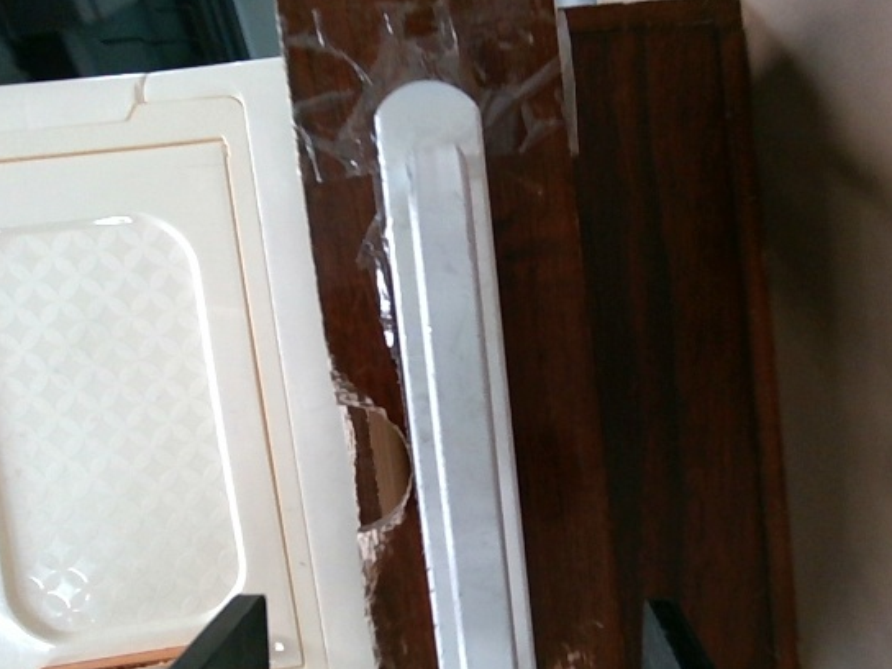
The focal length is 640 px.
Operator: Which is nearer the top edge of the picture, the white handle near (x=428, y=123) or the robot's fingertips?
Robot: the white handle near (x=428, y=123)
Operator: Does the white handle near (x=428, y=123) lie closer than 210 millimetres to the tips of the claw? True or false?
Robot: true
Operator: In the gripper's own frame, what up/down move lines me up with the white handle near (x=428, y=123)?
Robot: up by 113 millimetres
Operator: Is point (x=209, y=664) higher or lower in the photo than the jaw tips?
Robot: lower
